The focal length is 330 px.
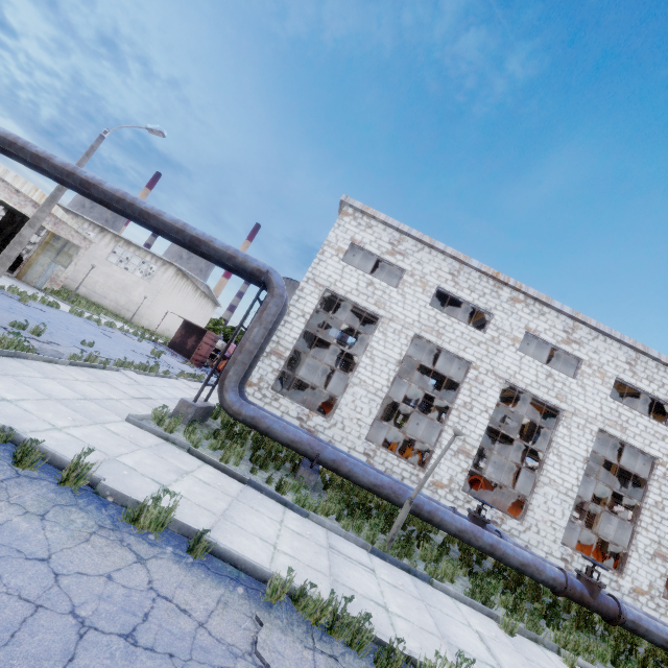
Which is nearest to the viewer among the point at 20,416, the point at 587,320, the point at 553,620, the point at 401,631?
the point at 401,631

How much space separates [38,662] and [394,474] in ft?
42.5

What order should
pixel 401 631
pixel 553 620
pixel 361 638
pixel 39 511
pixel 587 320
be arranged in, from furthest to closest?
pixel 587 320 → pixel 553 620 → pixel 401 631 → pixel 361 638 → pixel 39 511

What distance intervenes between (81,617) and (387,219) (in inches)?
620

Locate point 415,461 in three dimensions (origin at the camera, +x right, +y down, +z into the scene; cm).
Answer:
(581, 906, 2367)

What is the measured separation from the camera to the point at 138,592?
3.15 m

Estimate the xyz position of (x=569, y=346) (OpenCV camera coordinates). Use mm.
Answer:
(10769, 549, 15281)

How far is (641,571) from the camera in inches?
537

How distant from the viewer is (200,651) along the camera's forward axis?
114 inches

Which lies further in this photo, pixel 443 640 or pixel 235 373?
pixel 235 373

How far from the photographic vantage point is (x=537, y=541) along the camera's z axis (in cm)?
1363

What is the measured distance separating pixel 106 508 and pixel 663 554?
66.6 feet

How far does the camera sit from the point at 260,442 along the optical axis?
10570 mm

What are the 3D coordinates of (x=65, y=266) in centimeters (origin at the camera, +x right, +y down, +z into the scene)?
(-1806, -452, 2244)

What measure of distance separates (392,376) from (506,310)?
621 cm

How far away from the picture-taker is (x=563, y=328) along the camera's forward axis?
15.4 metres

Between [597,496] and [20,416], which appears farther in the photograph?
[597,496]

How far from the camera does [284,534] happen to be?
5.92 m

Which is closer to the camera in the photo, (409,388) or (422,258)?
(422,258)

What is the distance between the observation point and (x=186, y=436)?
27.1ft

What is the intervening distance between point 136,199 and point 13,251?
28.5 ft

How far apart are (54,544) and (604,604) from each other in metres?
13.0

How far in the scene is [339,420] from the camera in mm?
14094
